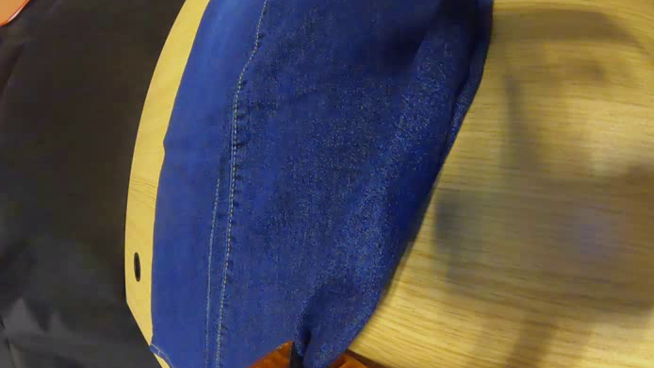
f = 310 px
How far from the camera would you say the black cloth wall at 64,187 is? Answer in millimeters.
490
what depth is the spot at 476,193 at
Answer in millimeters.
103
What's the depth of the spot at 59,232 in this frame? Answer in millimeters.
477
